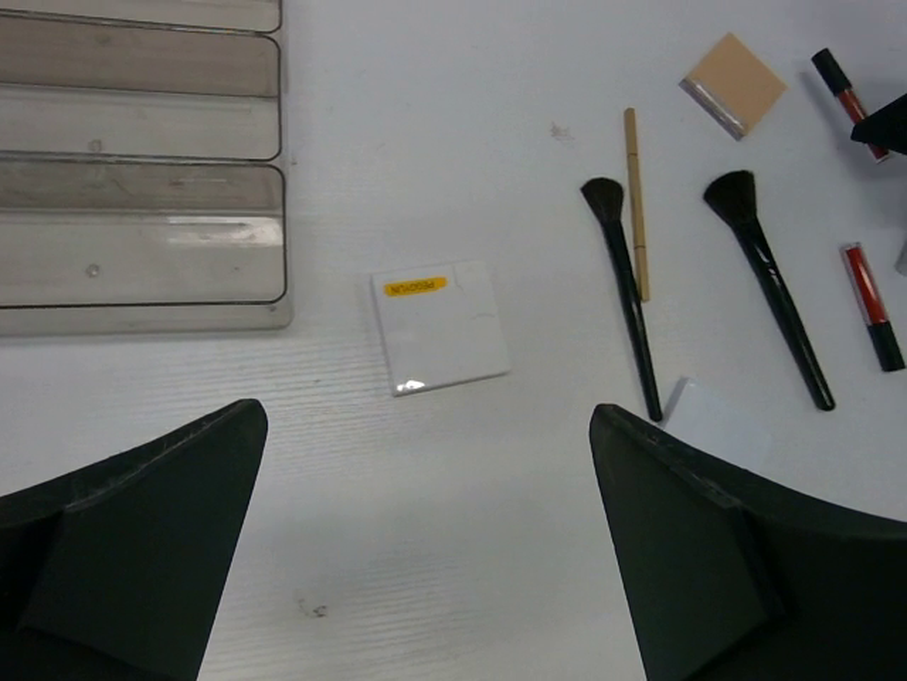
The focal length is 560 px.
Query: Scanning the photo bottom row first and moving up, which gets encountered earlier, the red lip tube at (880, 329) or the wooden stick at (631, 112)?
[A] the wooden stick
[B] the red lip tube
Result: [B] the red lip tube
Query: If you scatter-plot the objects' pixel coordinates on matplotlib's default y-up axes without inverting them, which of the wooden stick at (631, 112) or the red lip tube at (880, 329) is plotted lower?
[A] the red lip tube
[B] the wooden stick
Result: [B] the wooden stick
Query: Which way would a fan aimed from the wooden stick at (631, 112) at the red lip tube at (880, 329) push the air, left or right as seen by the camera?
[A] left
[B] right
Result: [B] right
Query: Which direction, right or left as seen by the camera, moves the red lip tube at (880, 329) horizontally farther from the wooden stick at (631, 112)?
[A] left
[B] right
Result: [B] right
